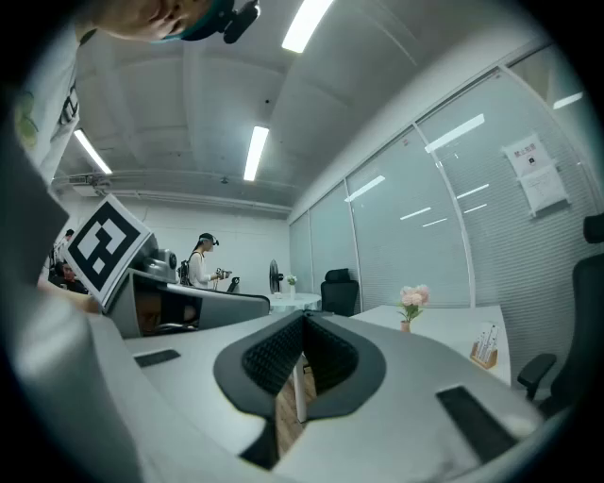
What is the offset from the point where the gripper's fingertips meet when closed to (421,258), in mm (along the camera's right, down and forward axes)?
(992, 115, 868)

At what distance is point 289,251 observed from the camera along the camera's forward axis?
371.9 centimetres

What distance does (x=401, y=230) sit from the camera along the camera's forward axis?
115.9 centimetres

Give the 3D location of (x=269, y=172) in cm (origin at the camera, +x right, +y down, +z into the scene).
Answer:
(-82.7, -166.9, 333.2)

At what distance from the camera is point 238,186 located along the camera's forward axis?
3427mm

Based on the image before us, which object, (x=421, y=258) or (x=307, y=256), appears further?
(x=307, y=256)

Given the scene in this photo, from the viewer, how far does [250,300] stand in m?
0.12

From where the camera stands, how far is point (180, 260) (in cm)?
273.2

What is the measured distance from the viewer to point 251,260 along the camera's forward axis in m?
3.37

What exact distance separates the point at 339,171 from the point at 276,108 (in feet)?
4.96

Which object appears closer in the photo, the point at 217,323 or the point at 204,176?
the point at 217,323

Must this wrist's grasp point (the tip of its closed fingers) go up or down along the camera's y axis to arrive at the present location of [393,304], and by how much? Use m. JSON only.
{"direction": "down", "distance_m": 0.575}

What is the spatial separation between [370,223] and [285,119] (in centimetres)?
225.5

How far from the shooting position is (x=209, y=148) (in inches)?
97.62

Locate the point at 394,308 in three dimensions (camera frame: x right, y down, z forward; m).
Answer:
(0.808, 0.615, 1.043)

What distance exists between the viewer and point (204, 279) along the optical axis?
1.67 metres

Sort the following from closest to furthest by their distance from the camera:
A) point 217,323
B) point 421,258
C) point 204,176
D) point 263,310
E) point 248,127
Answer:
1. point 217,323
2. point 263,310
3. point 421,258
4. point 248,127
5. point 204,176

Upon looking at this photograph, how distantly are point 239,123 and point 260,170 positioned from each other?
4.185 feet

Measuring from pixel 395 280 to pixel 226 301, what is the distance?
4.811 ft

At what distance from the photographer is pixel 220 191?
11.526ft

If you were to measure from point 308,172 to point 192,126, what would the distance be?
8.374ft

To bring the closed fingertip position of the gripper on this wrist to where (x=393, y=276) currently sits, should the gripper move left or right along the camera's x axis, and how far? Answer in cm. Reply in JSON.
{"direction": "right", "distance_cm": 87.2}

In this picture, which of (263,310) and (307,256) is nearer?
(263,310)

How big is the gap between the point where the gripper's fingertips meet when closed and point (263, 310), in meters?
0.04

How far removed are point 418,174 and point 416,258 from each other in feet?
2.40

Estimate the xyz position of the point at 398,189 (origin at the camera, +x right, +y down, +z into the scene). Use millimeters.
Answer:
(930, -480, 1184)

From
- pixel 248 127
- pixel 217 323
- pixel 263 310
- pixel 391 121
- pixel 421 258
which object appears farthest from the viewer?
pixel 248 127
